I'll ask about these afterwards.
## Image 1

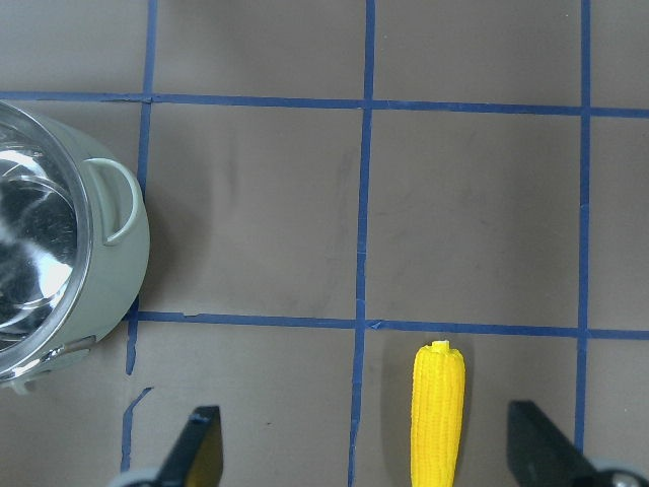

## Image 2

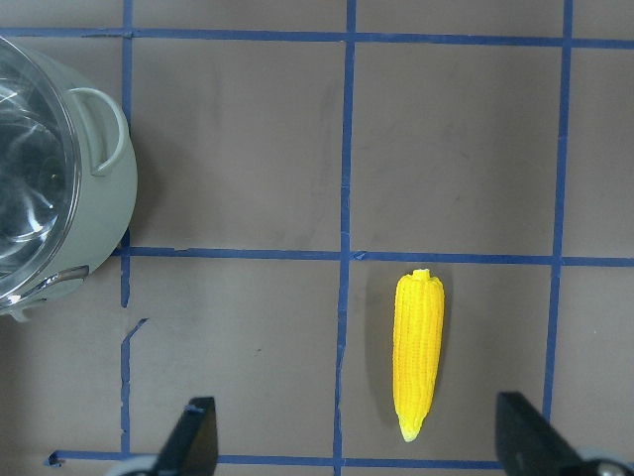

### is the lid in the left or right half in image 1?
left

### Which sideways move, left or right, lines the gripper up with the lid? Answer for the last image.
left

